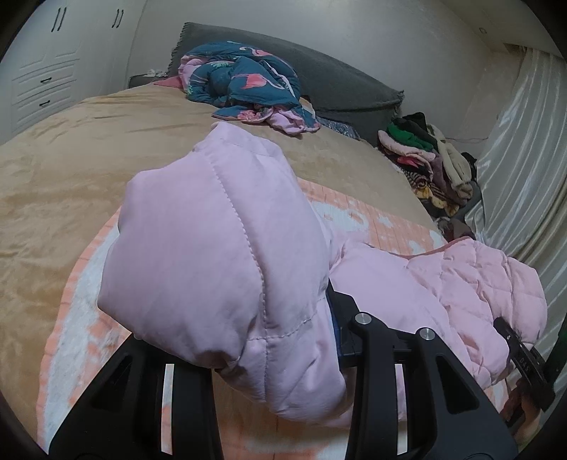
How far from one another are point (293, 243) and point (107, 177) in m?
0.48

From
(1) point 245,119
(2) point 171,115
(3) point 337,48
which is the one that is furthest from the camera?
(3) point 337,48

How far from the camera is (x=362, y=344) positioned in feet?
0.22

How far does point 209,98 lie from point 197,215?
4.274 feet

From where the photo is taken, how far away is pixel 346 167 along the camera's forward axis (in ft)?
2.99

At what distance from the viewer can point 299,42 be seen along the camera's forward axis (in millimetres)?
1491

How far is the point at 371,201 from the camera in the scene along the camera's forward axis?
0.72 m

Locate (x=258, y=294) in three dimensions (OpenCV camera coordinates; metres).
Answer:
(-0.007, 0.020, 0.062)

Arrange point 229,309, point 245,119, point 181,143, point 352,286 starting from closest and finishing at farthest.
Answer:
point 229,309, point 352,286, point 181,143, point 245,119

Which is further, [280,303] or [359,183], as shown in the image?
[359,183]

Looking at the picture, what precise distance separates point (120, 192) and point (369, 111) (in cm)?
197.0

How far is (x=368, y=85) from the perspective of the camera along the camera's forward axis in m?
1.57

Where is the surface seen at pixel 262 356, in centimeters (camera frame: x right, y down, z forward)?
(-0.7, 4.2, 6.0)

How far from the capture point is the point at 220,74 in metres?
0.98

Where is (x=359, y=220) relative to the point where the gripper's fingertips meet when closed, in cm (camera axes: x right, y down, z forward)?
(21.0, -4.8, 44.2)

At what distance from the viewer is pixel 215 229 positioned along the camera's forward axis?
6.1cm

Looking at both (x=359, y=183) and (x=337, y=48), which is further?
(x=337, y=48)

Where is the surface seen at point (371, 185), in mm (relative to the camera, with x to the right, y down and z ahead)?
(371, -169, 854)

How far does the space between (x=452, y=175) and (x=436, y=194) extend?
8.62 inches

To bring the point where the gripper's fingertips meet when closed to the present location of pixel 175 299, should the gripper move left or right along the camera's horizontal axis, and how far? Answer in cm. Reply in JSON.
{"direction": "left", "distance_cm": 3.0}

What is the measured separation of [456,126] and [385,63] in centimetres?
111.0

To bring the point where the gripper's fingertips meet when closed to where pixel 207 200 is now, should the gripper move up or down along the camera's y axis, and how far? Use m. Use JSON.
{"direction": "up", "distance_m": 0.042}

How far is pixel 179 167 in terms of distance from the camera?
6.8 centimetres

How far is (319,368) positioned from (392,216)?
2.392 ft

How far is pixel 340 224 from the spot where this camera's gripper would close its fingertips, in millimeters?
410

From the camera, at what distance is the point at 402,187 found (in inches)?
41.08

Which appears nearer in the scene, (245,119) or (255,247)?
(255,247)
